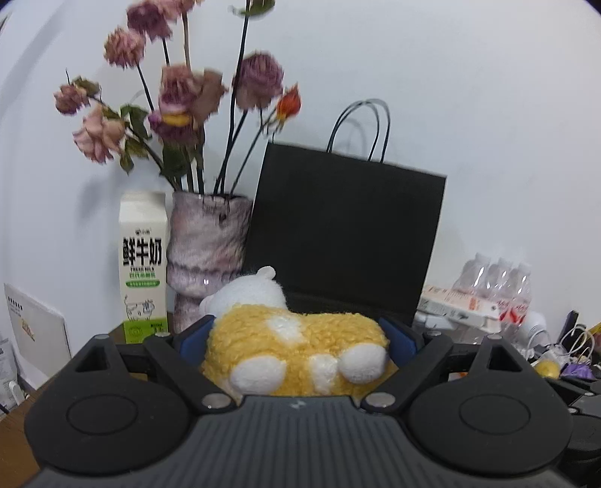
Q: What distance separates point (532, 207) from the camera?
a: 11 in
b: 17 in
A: b: 17 in
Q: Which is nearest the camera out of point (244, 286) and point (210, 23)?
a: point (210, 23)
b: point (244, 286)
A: b: point (244, 286)
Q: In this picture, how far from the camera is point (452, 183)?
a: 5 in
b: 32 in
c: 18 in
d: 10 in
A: c: 18 in
